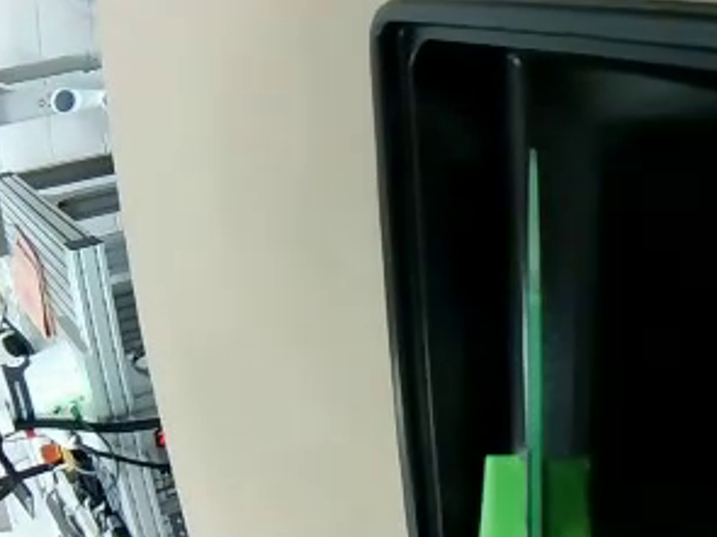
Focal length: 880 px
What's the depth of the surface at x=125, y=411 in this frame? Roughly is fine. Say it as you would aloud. five feet
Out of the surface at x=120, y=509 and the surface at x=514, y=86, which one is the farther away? the surface at x=120, y=509
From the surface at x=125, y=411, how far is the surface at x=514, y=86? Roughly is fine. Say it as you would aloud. five feet
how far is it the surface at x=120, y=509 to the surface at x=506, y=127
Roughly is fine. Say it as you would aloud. five feet
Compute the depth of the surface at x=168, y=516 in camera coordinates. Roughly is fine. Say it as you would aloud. five feet
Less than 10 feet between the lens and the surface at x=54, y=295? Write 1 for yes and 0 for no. 1
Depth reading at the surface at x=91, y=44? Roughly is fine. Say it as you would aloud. nine feet
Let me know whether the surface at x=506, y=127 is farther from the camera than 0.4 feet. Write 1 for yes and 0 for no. 1
